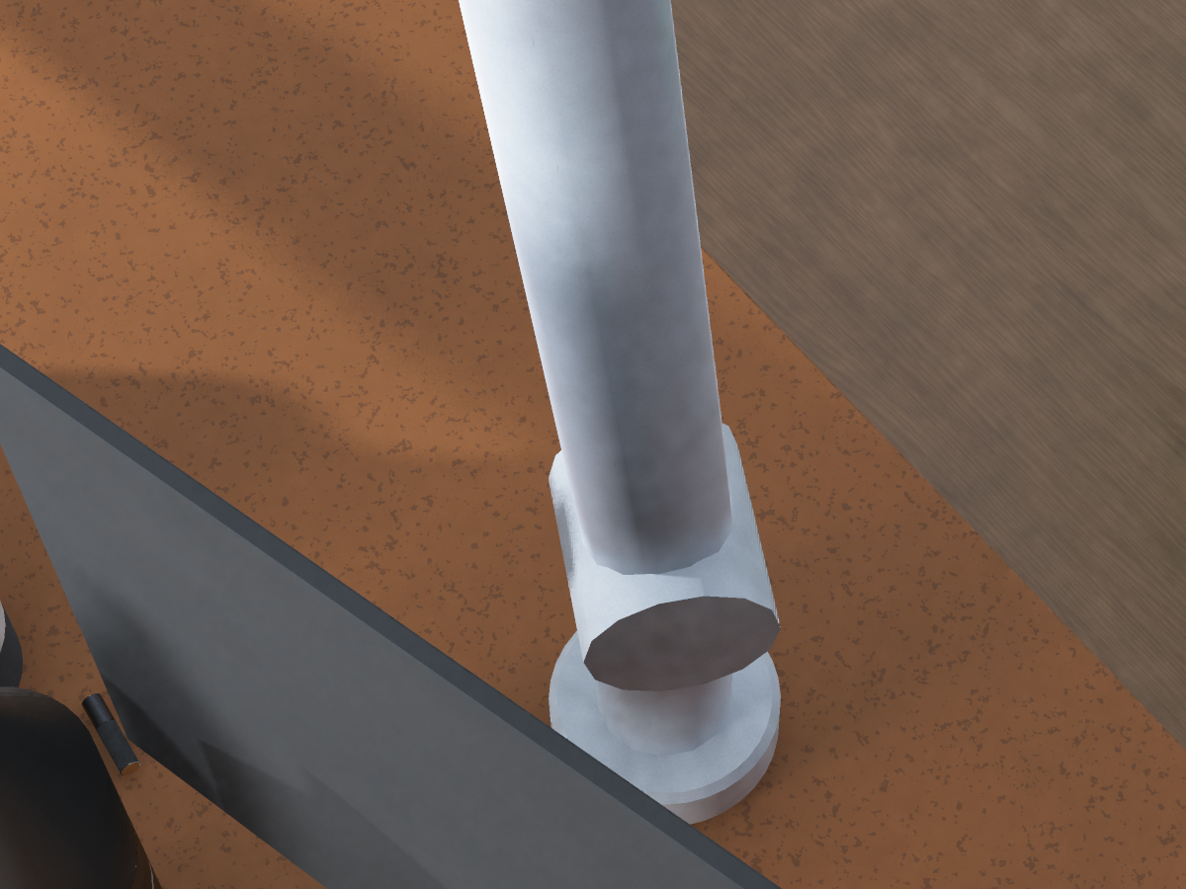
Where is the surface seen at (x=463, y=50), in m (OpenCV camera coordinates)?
(-0.075, -0.226, 1.504)

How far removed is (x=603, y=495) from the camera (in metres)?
1.030

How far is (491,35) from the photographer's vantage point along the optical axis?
79.2 centimetres

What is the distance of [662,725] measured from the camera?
120.6cm

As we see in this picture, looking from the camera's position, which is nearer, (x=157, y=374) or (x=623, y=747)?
(x=623, y=747)

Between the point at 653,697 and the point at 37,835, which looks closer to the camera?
the point at 37,835

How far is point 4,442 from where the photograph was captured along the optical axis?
923mm

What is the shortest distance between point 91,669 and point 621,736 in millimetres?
274

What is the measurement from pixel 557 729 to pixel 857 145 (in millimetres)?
1249

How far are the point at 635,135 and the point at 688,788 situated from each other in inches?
18.61

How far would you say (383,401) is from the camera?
1.383m

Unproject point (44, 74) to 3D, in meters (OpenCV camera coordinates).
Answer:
(-0.314, -0.212, 1.504)

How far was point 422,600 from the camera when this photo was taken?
4.335 ft

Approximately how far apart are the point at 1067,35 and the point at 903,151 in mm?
209

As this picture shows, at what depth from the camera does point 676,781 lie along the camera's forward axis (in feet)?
4.030

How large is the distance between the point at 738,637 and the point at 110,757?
13.80 inches

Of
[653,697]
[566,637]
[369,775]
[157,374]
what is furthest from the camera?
[157,374]

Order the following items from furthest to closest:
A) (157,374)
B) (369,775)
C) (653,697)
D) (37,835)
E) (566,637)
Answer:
(157,374), (566,637), (653,697), (37,835), (369,775)

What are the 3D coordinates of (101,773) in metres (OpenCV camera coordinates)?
(-0.192, 0.129, 1.023)

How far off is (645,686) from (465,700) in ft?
1.127

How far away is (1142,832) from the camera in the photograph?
1246 mm

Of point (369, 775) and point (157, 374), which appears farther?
point (157, 374)

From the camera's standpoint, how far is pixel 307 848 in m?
1.073
